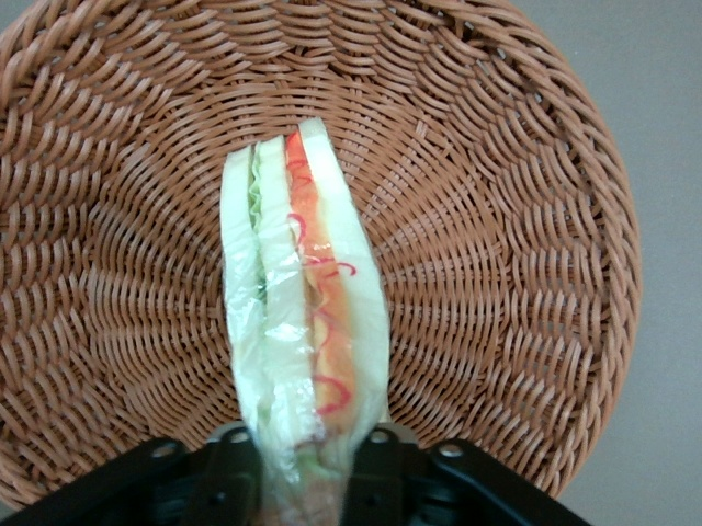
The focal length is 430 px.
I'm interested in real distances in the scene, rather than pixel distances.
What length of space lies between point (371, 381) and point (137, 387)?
151 mm

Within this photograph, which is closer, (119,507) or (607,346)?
(119,507)

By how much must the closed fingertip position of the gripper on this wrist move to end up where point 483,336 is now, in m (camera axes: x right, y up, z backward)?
(0.079, 0.017, -0.056)

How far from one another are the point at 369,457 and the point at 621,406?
204 mm

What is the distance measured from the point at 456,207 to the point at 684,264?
0.440 feet

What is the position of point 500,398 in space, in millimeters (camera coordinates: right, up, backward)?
(76, -67, -218)

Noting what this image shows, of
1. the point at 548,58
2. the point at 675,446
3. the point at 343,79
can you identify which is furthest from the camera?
the point at 675,446

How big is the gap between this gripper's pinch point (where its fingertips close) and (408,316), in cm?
7.2

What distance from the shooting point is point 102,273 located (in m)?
0.208

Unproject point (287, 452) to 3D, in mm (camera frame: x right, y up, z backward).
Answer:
(-17, -48, -112)

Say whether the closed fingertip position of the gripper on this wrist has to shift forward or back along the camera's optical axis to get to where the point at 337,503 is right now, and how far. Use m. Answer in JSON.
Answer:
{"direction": "back", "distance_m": 0.054}

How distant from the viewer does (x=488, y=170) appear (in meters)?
0.206

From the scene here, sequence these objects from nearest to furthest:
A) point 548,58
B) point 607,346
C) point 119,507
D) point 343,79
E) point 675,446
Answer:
point 119,507
point 548,58
point 607,346
point 343,79
point 675,446

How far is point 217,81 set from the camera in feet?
0.648

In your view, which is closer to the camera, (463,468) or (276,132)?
(463,468)

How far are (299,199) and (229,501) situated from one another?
0.310 feet

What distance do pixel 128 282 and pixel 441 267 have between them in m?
0.154

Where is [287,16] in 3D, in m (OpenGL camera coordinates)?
(-0.027, 0.104, -0.174)

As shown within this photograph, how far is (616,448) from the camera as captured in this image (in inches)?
9.73

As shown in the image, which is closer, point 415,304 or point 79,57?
point 79,57

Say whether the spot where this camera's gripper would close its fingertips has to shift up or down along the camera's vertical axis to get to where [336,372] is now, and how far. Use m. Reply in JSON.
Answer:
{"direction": "up", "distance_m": 0.023}

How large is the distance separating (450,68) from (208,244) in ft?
0.447

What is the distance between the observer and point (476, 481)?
98 mm

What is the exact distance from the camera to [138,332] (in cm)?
20.9

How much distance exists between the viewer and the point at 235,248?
0.469 feet

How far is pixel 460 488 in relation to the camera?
0.101 metres

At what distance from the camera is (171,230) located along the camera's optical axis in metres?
0.205
